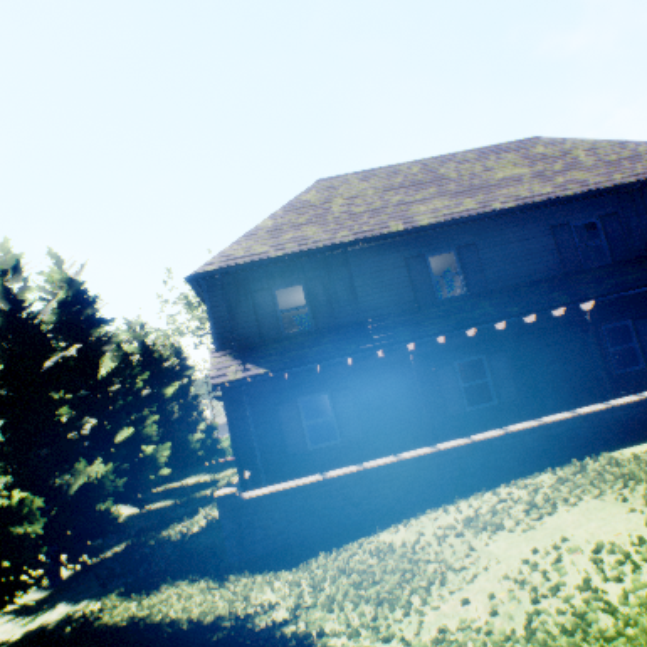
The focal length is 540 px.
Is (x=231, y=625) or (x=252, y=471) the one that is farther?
(x=252, y=471)

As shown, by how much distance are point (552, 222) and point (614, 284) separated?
2830 millimetres

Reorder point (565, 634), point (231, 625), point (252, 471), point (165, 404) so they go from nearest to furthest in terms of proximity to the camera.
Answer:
point (565, 634) → point (231, 625) → point (252, 471) → point (165, 404)

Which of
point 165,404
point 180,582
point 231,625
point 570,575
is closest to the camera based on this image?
point 570,575

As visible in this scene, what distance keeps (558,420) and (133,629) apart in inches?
371

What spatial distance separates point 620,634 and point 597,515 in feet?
11.1

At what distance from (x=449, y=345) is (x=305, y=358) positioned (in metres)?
4.14

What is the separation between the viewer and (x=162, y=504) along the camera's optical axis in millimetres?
23970

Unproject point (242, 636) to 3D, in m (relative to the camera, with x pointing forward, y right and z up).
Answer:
(7.57, -1.15, -4.45)

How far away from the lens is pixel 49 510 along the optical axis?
56.2 feet

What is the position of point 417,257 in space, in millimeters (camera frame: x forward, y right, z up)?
(17238, 2989, 2086)

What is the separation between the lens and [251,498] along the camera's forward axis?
35.7 ft

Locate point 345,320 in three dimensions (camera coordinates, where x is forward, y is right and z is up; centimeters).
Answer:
(1679, 67, 10)

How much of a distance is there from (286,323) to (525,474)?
55.9 feet

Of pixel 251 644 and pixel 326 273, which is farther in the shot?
pixel 326 273

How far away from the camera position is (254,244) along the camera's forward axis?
17732mm

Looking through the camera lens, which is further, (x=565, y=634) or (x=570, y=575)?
(x=570, y=575)

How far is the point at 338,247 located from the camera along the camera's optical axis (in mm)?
16720

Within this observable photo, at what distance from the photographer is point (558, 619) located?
209 inches

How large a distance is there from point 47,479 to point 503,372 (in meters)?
14.6

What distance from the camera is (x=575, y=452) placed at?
1154 cm

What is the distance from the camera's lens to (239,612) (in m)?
8.74

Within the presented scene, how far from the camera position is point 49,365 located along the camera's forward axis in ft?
60.7
